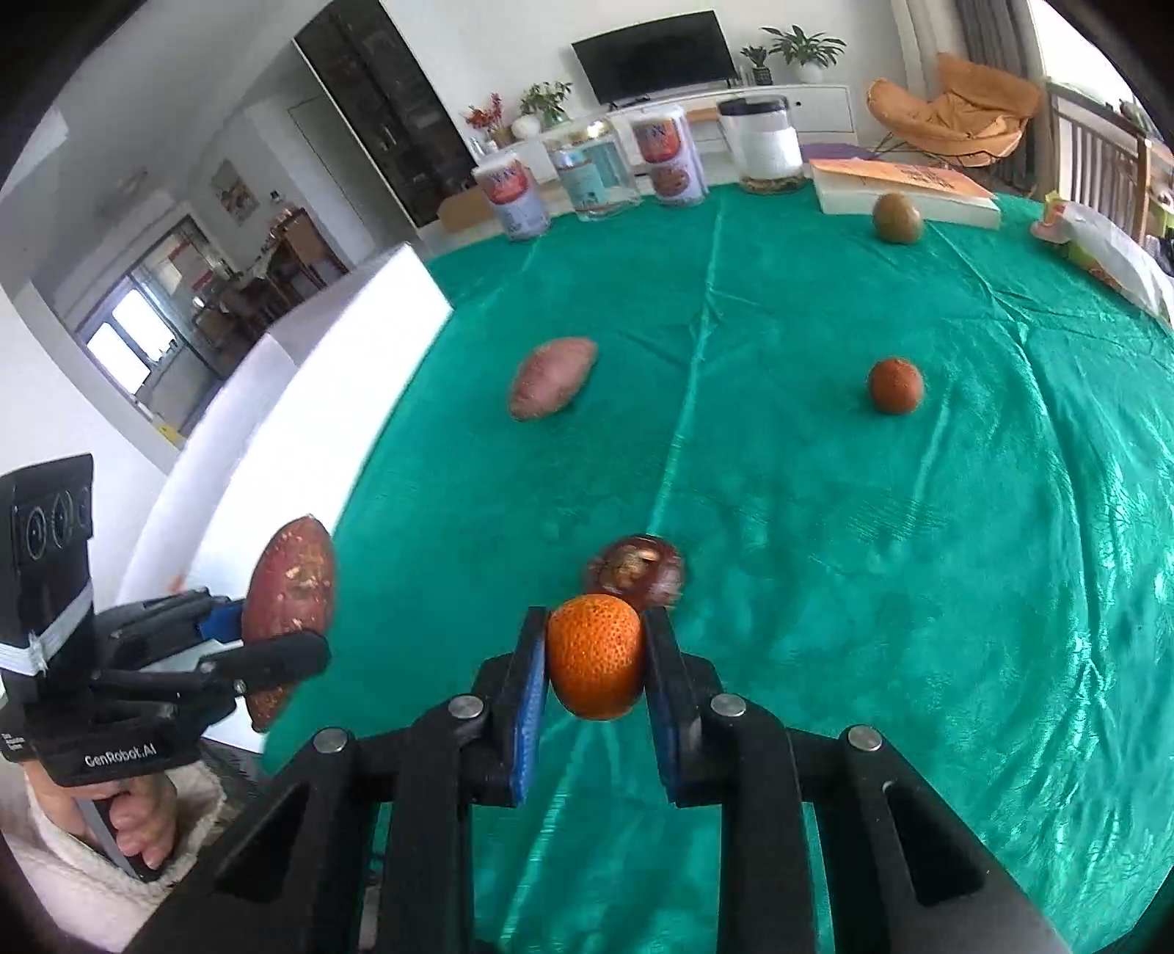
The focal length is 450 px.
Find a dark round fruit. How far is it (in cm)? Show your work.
Location: (637, 569)
Edges: (598, 555), (682, 587)
Apparent size = √((682 − 598)² + (587 − 555)²) = 90 px
Real size ≈ 3.8 cm
Depth = focal length × real size ÷ apparent size = 450 × 3.8 ÷ 90 = 19.0 cm
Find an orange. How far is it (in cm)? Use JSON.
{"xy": [596, 654], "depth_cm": 9.7}
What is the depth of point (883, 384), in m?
0.191
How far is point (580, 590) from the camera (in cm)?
21.4
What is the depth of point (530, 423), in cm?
29.6
